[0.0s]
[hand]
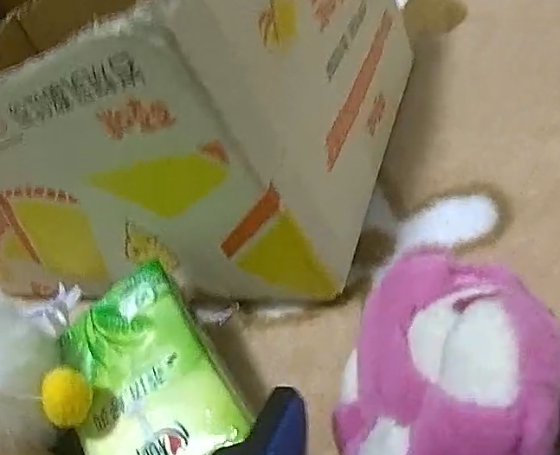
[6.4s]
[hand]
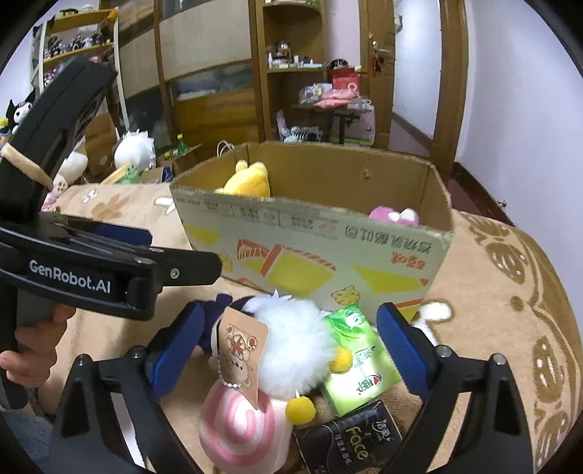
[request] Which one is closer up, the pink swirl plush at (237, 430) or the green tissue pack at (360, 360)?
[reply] The pink swirl plush
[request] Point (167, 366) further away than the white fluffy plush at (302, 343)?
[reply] No
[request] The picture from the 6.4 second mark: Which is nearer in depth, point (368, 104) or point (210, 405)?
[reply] Point (210, 405)
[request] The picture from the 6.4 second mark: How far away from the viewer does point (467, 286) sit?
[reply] 197 mm
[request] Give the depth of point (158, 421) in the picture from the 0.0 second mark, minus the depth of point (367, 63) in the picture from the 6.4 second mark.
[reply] -1065 mm
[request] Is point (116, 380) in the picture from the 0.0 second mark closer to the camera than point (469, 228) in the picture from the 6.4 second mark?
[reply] Yes
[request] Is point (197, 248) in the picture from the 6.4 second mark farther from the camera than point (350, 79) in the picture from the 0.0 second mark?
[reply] Yes
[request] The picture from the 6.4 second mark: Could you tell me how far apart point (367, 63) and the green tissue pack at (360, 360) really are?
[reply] 1834 mm
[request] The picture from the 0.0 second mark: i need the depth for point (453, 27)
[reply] 252 mm
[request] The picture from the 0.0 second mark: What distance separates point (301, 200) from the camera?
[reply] 153 mm
